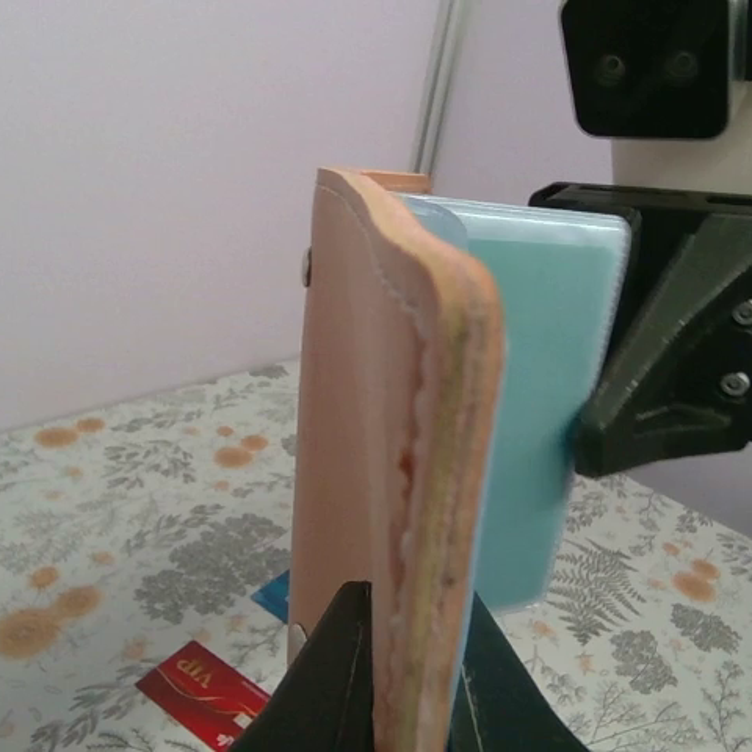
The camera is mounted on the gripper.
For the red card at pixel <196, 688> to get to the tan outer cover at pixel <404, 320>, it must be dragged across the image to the right.
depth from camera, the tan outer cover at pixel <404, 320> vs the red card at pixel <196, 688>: closer
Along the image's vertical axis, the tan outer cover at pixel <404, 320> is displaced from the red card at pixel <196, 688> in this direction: up.
